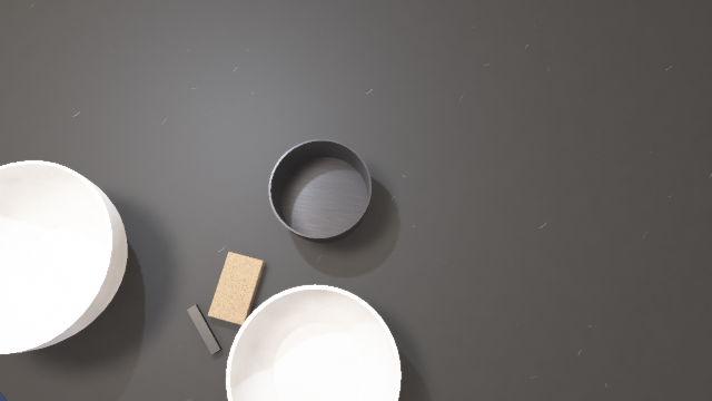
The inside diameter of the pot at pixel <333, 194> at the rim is 4.7 inches.
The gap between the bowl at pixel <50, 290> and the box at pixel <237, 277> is 4.2 inches.
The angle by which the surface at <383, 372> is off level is 52 degrees.
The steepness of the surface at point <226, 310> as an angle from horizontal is 0 degrees.
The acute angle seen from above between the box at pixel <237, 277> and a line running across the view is 75 degrees.
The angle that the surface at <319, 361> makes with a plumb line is 90 degrees.
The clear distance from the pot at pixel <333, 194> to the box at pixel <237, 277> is 2.0 inches.
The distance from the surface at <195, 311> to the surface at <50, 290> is 7.6 inches.
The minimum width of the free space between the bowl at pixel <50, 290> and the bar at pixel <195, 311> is 3.3 inches.
